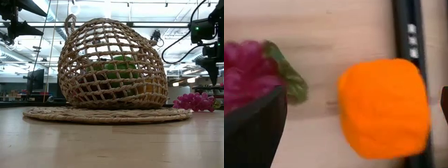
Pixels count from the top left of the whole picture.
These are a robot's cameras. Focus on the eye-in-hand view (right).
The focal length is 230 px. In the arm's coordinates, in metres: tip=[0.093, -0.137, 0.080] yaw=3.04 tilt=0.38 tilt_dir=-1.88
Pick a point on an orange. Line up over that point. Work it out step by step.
Orange: at (383, 106)
Spot straight below the gripper: (353, 81)
Offset right in the picture ≈ 0.022 m
Offset up in the picture ≈ -0.018 m
Picture right, in the arm's axes = (cos(yaw), sin(yaw)) = (cos(3.04), sin(3.04)) = (-0.995, 0.101)
Picture up, in the arm's axes = (-sin(yaw), cos(yaw)) = (-0.101, -0.995)
Move = offset right × picture right + offset up × picture up = 0.022 × (-0.995, 0.101) + (-0.018) × (-0.101, -0.995) = (-0.020, 0.020) m
Goal = tip + move = (0.093, -0.137) + (-0.020, 0.020) = (0.073, -0.117) m
Length of the move = √((-0.020)² + 0.020²) = 0.028 m
Lined up before the move (within 0.02 m)? 0.028 ≥ 0.02, so no
